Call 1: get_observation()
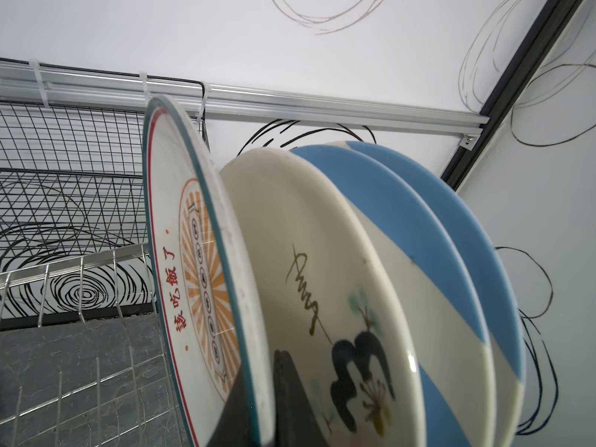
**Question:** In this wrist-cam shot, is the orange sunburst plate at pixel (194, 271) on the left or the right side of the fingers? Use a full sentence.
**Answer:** To grasp the orange sunburst plate at pixel (194, 271), the jaws have to slide left.

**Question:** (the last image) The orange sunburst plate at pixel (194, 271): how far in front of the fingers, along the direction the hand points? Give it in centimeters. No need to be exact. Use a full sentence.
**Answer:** Measured along the approach axis, the fingertips are short of the orange sunburst plate at pixel (194, 271) by 7 cm.

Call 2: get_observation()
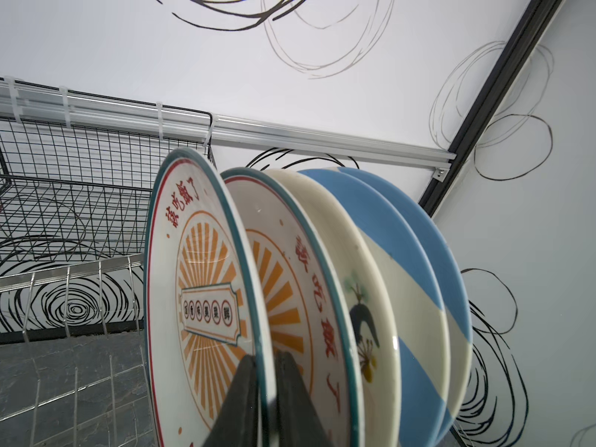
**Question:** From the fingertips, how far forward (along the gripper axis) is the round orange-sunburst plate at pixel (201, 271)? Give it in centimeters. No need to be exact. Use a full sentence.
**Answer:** Projected onto the approach axis, the distance from the fingertips to the round orange-sunburst plate at pixel (201, 271) comes to 7 cm.

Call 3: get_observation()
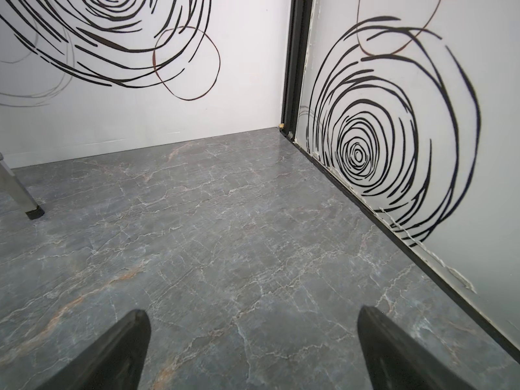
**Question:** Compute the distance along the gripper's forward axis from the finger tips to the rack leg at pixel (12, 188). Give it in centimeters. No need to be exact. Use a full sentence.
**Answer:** The forward offset of the rack leg at pixel (12, 188) from the gripper's fingertips along the approach axis is 17 cm.

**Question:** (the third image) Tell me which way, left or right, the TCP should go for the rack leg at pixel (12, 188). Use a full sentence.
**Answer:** To grasp the rack leg at pixel (12, 188), the jaws have to slide left.

